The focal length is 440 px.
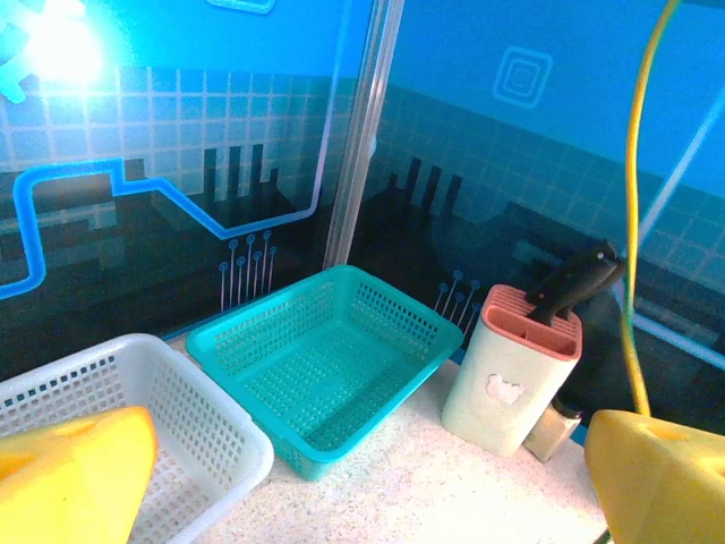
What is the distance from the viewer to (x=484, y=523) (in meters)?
0.55

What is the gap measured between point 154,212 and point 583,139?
0.61 metres

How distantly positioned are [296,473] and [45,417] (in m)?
0.29

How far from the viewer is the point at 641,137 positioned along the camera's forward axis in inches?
22.78

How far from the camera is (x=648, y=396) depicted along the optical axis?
0.66 m

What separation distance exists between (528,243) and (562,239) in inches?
2.10

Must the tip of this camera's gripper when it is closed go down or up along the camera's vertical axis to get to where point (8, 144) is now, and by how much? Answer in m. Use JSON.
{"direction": "up", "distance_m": 0.164}

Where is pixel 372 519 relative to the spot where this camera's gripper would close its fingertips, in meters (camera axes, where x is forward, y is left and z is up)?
(0.427, -0.010, -0.261)

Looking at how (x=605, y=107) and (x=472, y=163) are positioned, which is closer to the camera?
(x=605, y=107)

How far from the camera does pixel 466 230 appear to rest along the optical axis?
0.78 m

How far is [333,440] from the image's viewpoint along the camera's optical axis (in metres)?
0.60

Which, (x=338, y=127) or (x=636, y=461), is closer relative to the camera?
(x=636, y=461)

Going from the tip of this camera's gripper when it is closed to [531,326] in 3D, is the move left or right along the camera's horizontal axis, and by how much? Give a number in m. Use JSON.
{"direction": "right", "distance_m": 0.223}

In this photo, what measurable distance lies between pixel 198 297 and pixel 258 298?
139mm

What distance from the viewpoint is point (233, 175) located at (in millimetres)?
685

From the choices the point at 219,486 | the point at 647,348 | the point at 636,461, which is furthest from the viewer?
the point at 647,348

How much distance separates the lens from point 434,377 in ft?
2.48

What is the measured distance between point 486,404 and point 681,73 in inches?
19.02

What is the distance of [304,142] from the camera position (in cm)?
76.6

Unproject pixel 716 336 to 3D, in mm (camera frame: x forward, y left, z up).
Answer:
(591, -480, -88)

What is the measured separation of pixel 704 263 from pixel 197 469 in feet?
2.27

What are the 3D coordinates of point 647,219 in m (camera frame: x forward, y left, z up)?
(0.602, -0.393, 0.072)

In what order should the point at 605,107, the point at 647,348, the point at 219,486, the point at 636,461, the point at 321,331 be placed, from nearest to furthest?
the point at 636,461 < the point at 219,486 < the point at 605,107 < the point at 647,348 < the point at 321,331

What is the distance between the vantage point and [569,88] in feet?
2.02

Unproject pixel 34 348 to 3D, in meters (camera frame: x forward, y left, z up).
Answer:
(0.564, 0.424, -0.100)

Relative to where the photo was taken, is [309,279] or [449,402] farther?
[309,279]

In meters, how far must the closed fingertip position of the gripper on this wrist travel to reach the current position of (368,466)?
0.54
